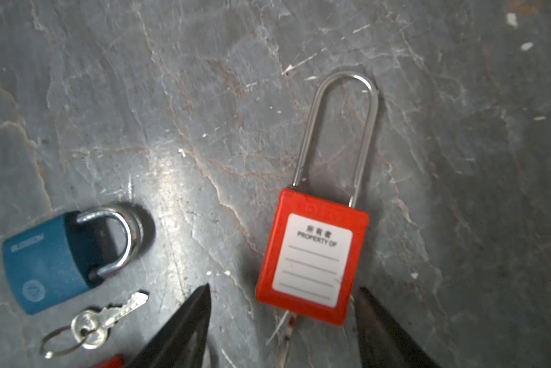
Q: After turning the image a quarter turn clockwise, would the red padlock near column 312, row 257 sit below or above the blue padlock near column 49, row 260?
A: below
Q: Would shifting the red padlock near column 312, row 257 a little to the left in the picture bring it closer to the blue padlock near column 49, row 260 there?
A: yes
